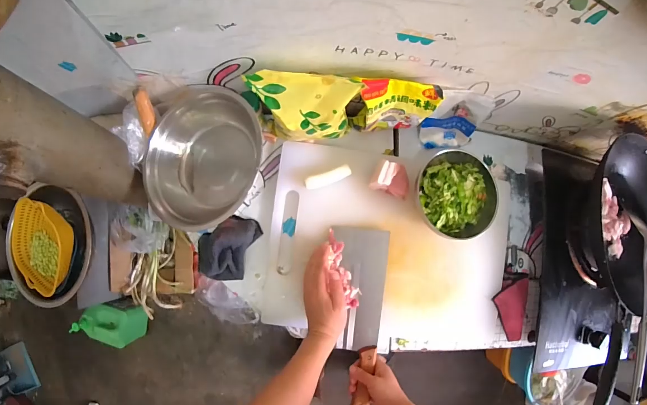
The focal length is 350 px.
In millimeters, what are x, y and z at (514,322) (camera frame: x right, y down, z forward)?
(367, 213, 555)

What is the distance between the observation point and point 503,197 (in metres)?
0.61

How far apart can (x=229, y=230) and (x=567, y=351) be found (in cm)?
68.8

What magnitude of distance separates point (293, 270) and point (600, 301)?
0.63 metres

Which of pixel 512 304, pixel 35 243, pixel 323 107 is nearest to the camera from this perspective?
pixel 323 107

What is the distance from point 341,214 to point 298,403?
31.5cm

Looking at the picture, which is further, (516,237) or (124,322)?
(124,322)

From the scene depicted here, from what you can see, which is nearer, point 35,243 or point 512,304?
point 512,304

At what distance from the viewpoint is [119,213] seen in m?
1.02

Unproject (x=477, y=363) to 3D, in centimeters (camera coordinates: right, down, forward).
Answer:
(63.5, 62.9, 118.3)

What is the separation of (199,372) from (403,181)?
1074mm

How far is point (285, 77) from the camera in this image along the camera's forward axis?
42.8 cm

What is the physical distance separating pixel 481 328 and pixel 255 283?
432mm

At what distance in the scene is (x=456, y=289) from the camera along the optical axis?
571 millimetres

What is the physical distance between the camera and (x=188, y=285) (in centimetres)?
98.9

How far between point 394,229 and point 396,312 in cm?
14.5

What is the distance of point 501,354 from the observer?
103.2cm

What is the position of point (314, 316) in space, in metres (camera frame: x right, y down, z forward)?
(-0.014, 0.169, 0.494)

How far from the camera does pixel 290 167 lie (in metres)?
0.59

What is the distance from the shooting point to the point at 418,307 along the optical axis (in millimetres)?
572

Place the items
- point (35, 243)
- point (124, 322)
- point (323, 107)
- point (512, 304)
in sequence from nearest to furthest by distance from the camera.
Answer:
1. point (323, 107)
2. point (512, 304)
3. point (35, 243)
4. point (124, 322)

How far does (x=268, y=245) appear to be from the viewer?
0.57m
